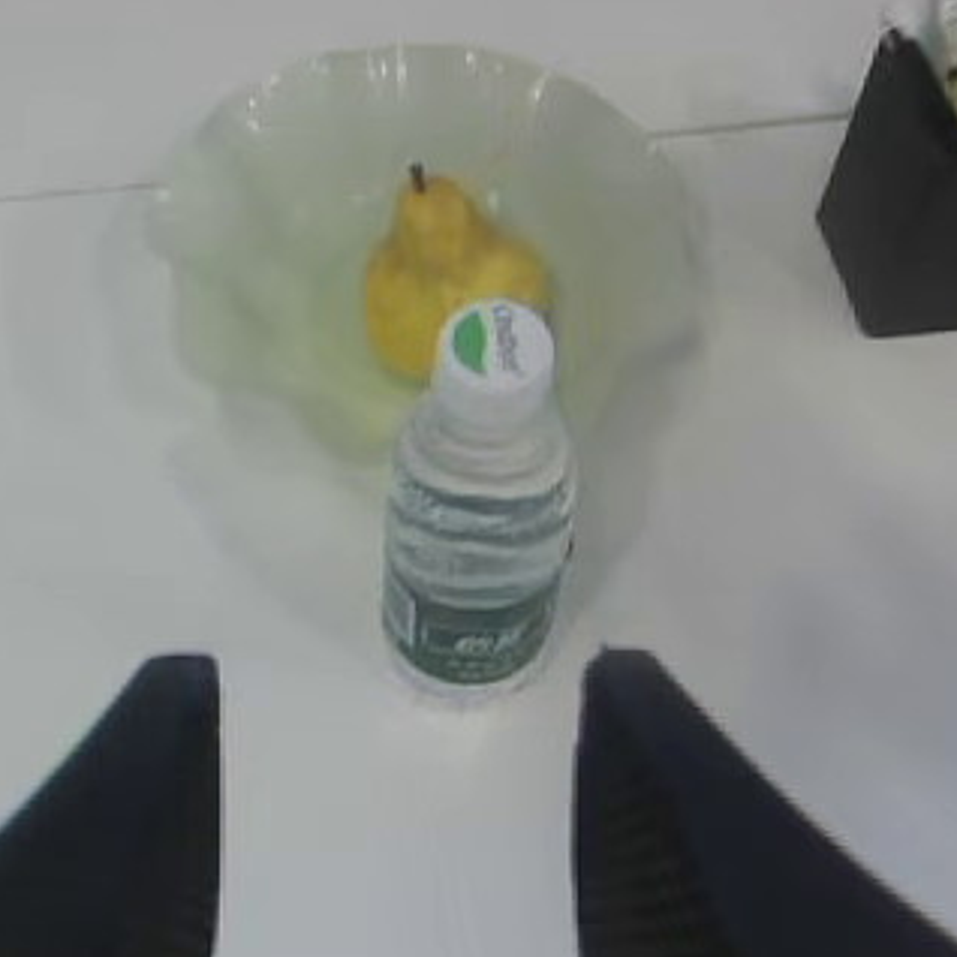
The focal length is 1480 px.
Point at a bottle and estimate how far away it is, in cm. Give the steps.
Position in the image: (483, 461)
Endpoints: (394, 494), (574, 502)
Span in pixels = sqrt((574 - 394)**2 + (502 - 494)**2) = 180 px
Physical span ~ 5.3 cm
Depth = focal length * physical span / span in pixels = 1480 * 5.3 / 180 = 43.6 cm
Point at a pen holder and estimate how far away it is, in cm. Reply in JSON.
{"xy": [946, 236], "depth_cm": 56.6}
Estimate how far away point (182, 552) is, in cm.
55.6
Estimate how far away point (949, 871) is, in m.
0.48
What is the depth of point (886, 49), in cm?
57.8
